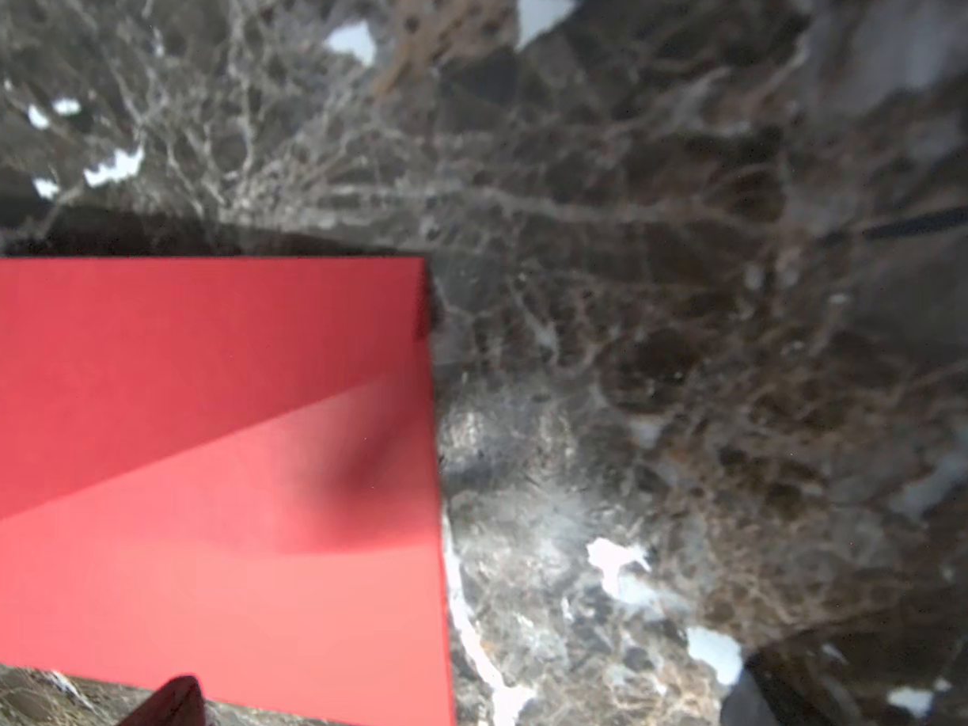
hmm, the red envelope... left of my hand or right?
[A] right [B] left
[B]
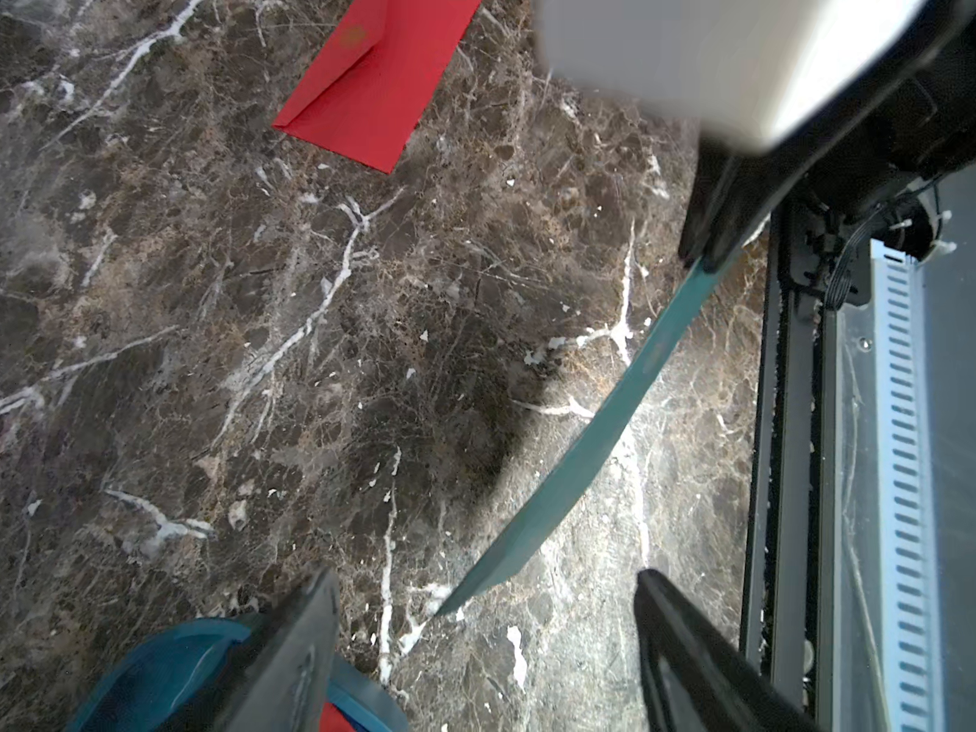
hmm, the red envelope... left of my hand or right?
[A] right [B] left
[B]
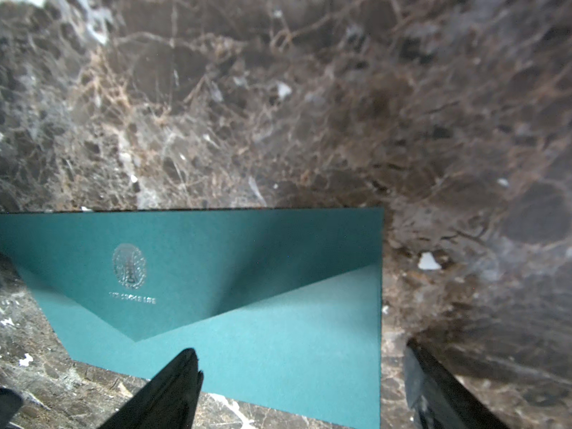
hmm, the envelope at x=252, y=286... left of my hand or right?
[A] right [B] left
[B]
